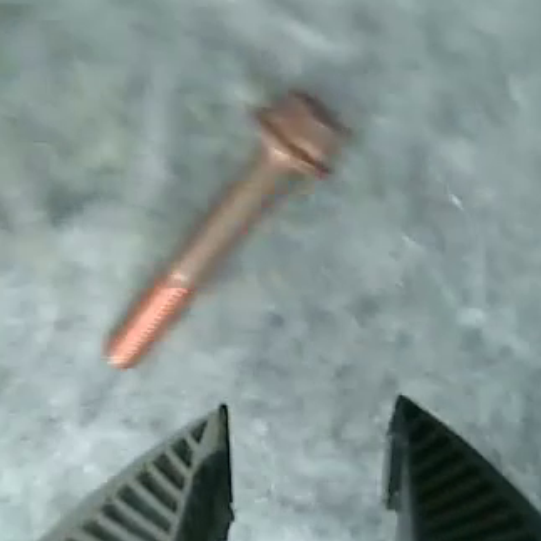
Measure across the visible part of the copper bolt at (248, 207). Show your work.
True span ≈ 6.1 cm
Opposite edges: (168, 329), (319, 103)
Span in the image = √((319 - 168)² + (329 - 103)²) = 272 px
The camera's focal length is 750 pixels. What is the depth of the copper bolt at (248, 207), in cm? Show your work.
Depth = focal length × true span / span in the image = 750 × 6.1 / 272 = 16.8 cm
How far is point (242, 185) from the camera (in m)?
0.16
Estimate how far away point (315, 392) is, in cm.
17.6
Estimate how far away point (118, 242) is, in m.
0.17
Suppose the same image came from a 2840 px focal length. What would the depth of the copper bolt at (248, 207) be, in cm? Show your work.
Depth = focal length × true span / span in the image = 2840 × 6.1 / 272 = 63.7 cm
